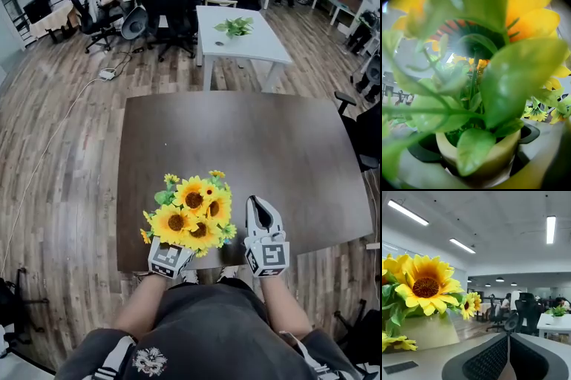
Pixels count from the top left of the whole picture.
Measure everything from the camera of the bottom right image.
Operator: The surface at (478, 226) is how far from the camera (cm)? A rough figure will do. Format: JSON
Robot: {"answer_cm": 344}
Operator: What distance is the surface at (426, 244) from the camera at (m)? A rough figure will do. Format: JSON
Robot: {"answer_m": 3.71}
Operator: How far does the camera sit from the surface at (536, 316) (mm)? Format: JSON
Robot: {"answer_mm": 1570}
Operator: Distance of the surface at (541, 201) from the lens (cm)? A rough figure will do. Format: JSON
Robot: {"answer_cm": 174}
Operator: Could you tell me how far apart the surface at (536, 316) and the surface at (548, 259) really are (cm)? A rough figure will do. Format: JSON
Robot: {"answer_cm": 276}
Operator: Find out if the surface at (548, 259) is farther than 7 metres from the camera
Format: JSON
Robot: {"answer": false}
